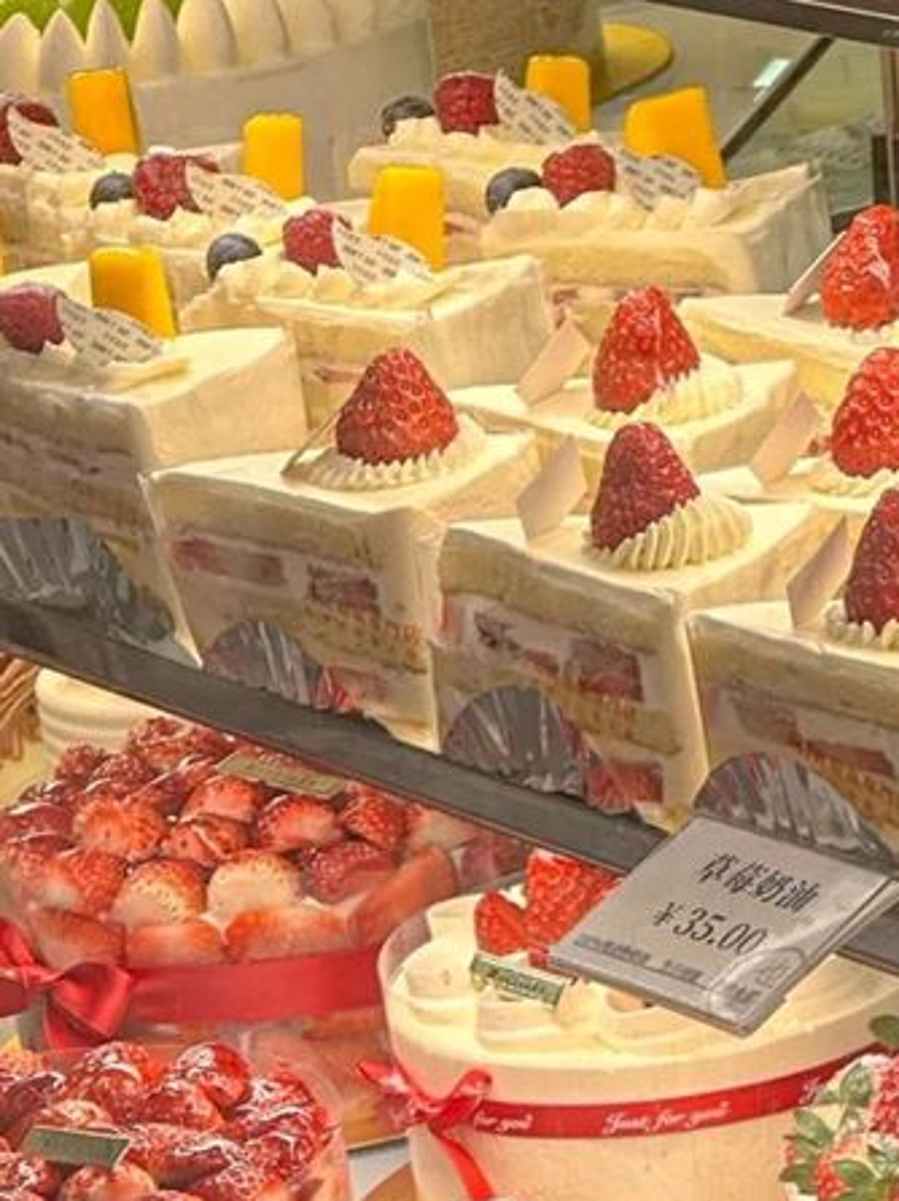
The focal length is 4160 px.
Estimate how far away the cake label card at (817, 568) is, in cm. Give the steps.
Opposite edges: (850, 522), (792, 624)
Physical size ≈ 6.7 cm
Size in the image = √((850 − 792)² + (624 − 522)²) = 117 px
Depth = focal length × physical size ÷ size in the image = 4160 × 6.7 ÷ 117 = 238.2 cm
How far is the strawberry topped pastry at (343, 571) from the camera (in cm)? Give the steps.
Opposite edges: (405, 349), (276, 695)
Physical size ≈ 23.7 cm
Size in the image = √((405 − 276)² + (695 − 349)²) = 369 px
Depth = focal length × physical size ÷ size in the image = 4160 × 23.7 ÷ 369 = 267.2 cm
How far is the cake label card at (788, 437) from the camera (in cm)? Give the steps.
Opposite edges: (815, 405), (759, 488)
Physical size ≈ 6.1 cm
Size in the image = √((815 − 759)² + (488 − 405)²) = 100 px
Depth = focal length × physical size ÷ size in the image = 4160 × 6.1 ÷ 100 = 253.8 cm
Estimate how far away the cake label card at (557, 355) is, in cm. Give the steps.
Opposite edges: (579, 325), (523, 403)
Physical size ≈ 6.3 cm
Size in the image = √((579 − 523)² + (403 − 325)²) = 96 px
Depth = focal length × physical size ÷ size in the image = 4160 × 6.3 ÷ 96 = 273.0 cm
